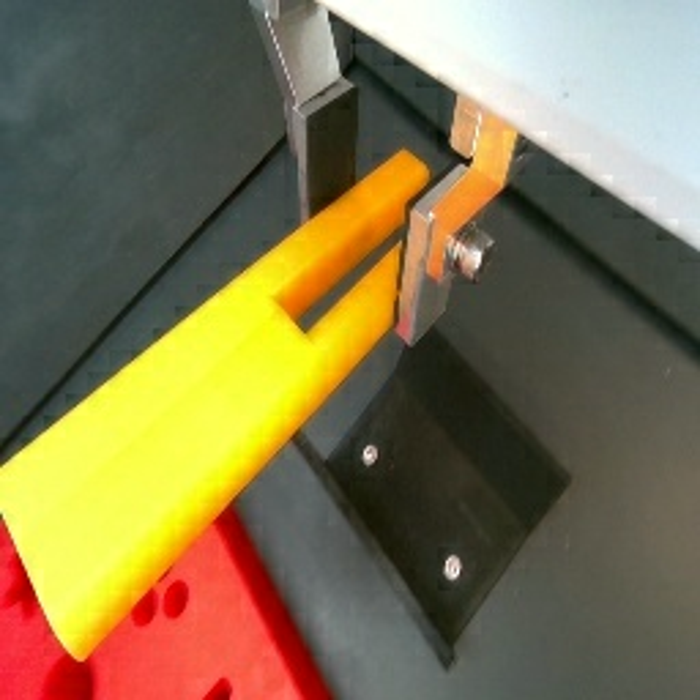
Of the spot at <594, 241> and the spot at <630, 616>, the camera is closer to the spot at <630, 616>.
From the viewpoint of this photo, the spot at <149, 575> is 9.1 cm away.
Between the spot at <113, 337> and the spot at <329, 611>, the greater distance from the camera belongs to the spot at <113, 337>.
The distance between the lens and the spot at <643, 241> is 29.0 cm.
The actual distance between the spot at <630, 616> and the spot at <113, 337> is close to 42.1 cm.
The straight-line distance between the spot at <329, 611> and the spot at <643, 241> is 28.4 cm.
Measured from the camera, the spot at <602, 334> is 30.1 cm away.
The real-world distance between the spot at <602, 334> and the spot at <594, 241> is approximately 5.2 cm.
